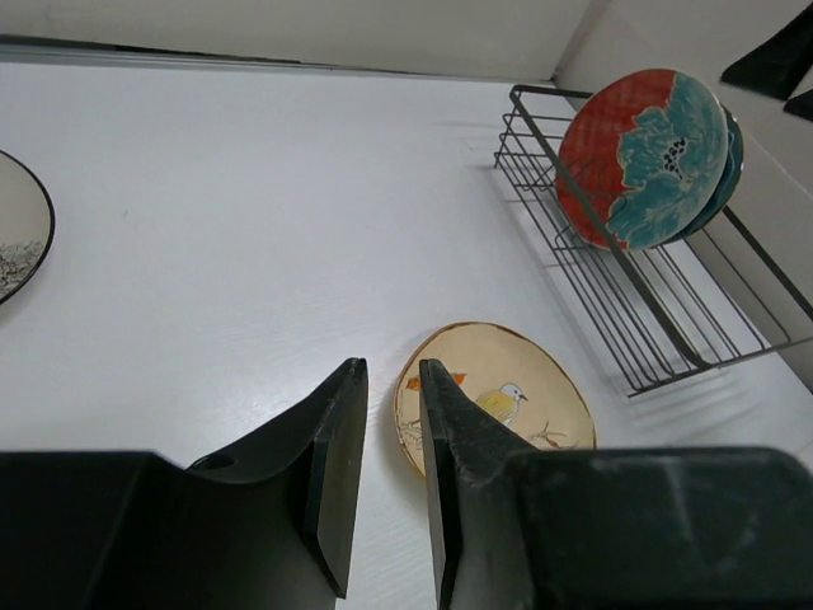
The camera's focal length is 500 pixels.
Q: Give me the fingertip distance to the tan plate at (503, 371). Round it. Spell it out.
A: thirty-six centimetres
